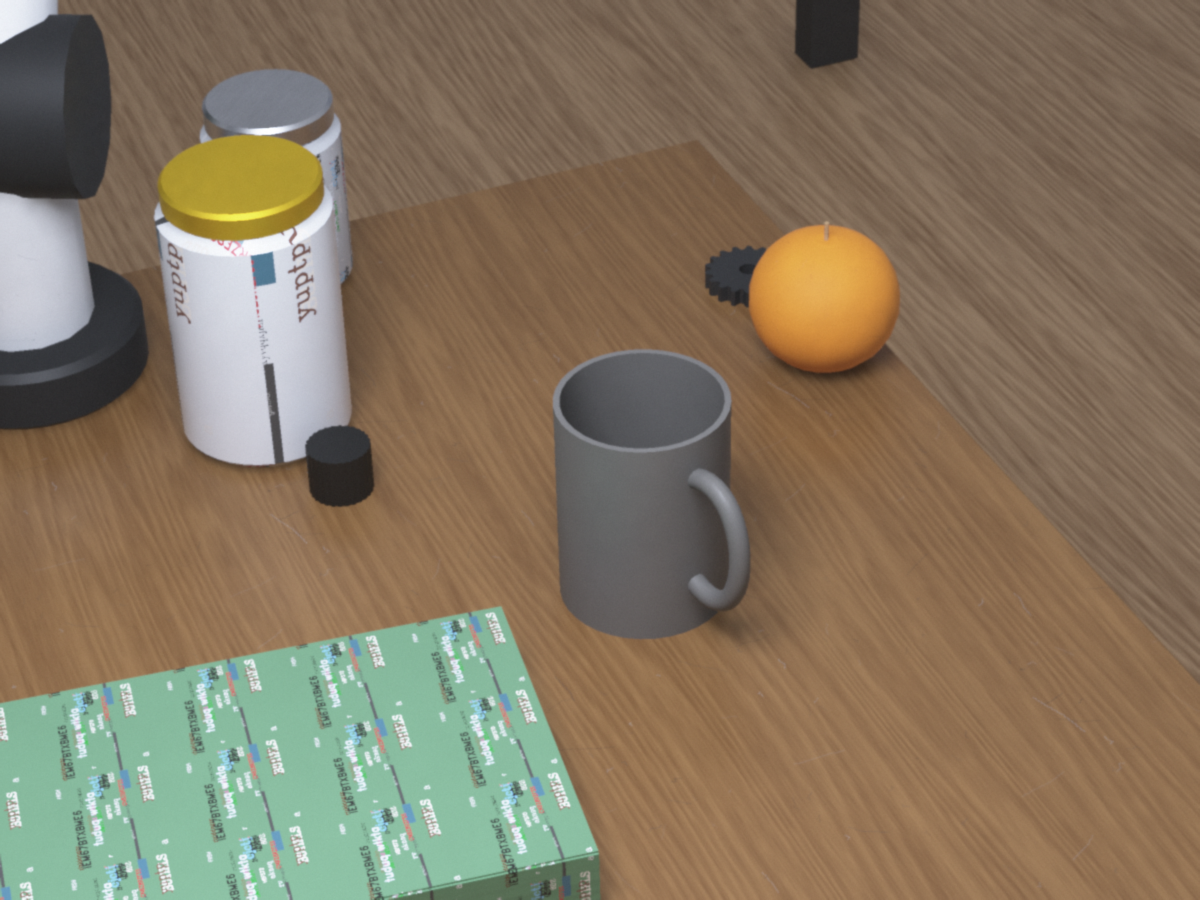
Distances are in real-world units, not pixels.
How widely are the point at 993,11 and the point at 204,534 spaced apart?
252.6 cm

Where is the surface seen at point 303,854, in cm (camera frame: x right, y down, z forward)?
(-12.2, 16.7, 112.5)

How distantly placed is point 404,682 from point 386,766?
0.055 meters

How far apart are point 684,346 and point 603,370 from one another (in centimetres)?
20.3

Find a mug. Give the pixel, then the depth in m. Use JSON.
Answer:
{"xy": [647, 500], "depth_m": 1.233}

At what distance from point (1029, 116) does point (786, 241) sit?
2093 mm

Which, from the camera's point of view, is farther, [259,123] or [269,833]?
[259,123]

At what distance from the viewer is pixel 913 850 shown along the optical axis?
1.166 m

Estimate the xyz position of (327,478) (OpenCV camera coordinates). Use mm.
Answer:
(-136, 14, 1360)

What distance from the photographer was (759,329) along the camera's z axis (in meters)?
1.438

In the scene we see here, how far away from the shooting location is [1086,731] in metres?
1.224

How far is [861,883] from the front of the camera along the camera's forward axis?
1.150 metres

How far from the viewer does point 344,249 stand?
1520mm

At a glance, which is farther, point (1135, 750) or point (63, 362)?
point (63, 362)

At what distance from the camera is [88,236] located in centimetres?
326.7

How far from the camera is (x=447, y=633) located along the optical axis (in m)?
1.237

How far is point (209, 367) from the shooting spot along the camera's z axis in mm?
1359

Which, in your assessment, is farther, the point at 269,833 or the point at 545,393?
the point at 545,393
